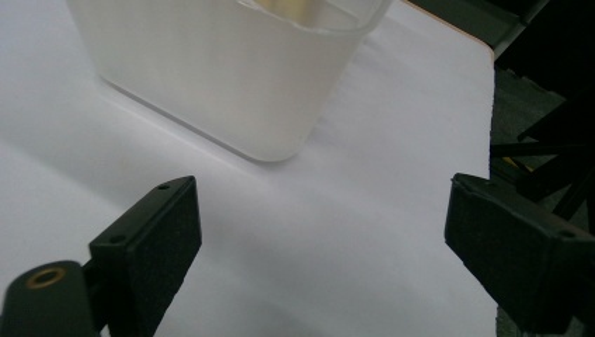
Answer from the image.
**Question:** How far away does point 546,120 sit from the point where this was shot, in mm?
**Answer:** Somewhere near 1133 mm.

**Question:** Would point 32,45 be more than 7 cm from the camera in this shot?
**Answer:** Yes.

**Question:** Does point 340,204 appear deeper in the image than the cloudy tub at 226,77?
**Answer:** Yes.

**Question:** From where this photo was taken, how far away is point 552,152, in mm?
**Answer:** Approximately 1144 mm.

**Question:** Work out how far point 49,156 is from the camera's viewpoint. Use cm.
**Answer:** 14.3 cm or so.

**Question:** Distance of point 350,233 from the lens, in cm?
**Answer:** It's roughly 16.8 cm from the lens.

